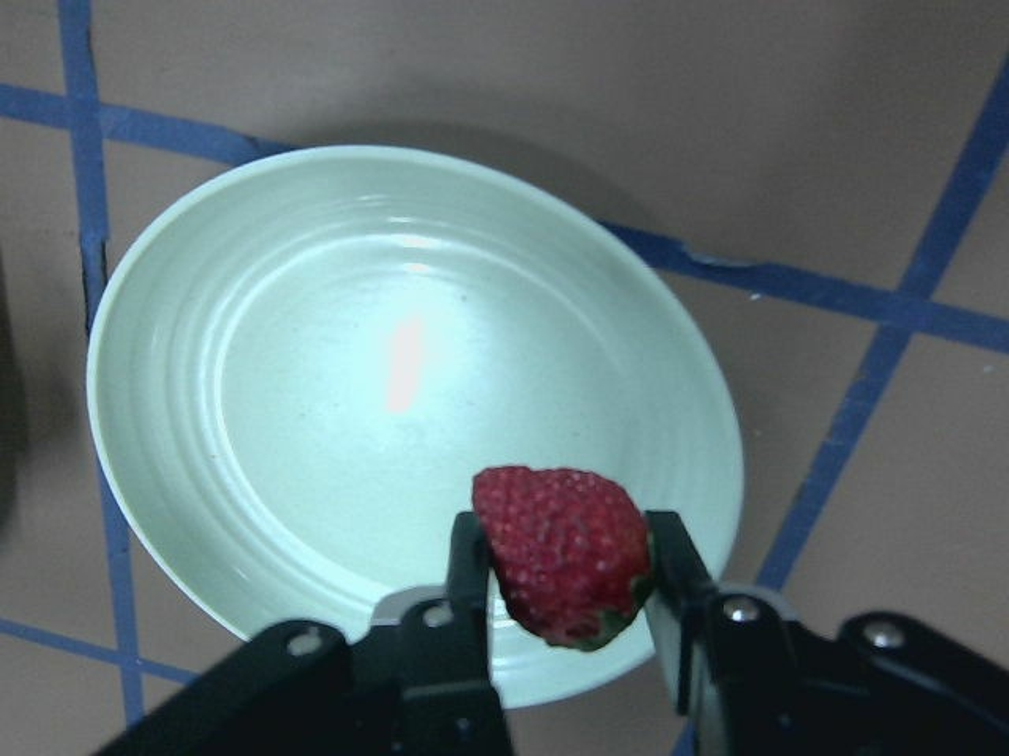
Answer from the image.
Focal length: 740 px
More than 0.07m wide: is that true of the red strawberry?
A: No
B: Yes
A: No

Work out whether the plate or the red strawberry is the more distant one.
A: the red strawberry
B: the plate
B: the plate

